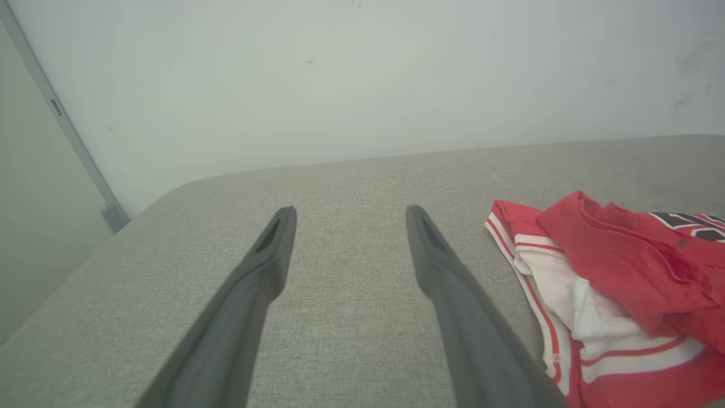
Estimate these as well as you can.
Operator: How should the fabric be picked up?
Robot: Pinch a raised fold and lift gently.
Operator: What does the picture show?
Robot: Two dark gripper fingers reach over a grey textured surface with a crumpled heap of red and white fabric on the right and a pale wall behind.
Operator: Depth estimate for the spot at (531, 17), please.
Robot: 54.0 centimetres
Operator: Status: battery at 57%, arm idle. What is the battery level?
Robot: 57%
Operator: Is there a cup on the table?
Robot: No, there is no cup in view.
